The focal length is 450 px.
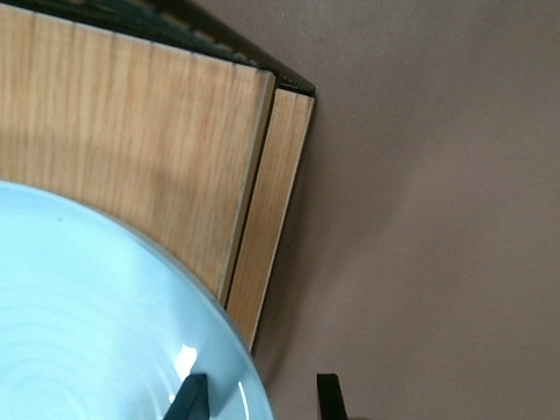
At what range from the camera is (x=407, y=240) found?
294 mm

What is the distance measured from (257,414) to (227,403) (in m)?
0.011

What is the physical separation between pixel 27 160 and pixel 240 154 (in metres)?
0.071

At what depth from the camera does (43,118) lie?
14.4 centimetres

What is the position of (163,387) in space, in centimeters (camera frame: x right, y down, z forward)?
(-3.9, 5.9, 14.7)

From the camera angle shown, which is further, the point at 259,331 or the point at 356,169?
the point at 259,331

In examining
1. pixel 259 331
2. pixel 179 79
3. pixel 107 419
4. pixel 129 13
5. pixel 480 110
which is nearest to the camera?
pixel 129 13

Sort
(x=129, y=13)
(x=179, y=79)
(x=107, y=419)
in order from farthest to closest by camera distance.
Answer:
(x=107, y=419) → (x=179, y=79) → (x=129, y=13)

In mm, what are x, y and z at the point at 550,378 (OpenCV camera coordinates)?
(188, 117, 298)

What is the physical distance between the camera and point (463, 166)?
0.914 ft

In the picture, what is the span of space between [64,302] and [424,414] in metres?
0.276

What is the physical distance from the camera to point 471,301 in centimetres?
29.6

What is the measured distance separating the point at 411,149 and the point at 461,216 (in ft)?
0.179

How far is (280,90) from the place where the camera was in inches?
10.37

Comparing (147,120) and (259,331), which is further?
(259,331)

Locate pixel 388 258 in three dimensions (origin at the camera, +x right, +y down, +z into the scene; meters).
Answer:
(0.073, 0.033, 0.299)

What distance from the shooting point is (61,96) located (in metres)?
0.141

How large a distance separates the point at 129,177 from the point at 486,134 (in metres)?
0.220

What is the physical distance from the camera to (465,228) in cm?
28.6

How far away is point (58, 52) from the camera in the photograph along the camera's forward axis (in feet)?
0.454

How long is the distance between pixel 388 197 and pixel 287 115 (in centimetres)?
8.4

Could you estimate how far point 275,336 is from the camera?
0.326m
